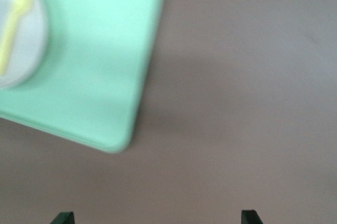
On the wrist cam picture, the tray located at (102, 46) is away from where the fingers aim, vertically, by 13 centimetres up.
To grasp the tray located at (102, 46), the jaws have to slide left.
